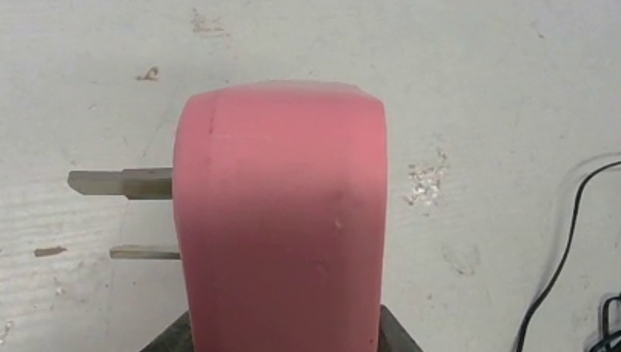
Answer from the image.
Question: Measure the straight-line distance from the pink socket near (282, 192) to pixel (455, 156). (Unit: millimeters) Answer in JSON.
Answer: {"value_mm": 291}

Question: What distance separates pixel (451, 14) from pixel (392, 346) (millimeters)? Answer in JSON.
Answer: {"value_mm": 310}

Question: Figure out whether pixel (444, 349) or the pink socket near (282, 192) is nearer the camera. Answer in JSON.
Answer: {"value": "pink socket near (282, 192)"}

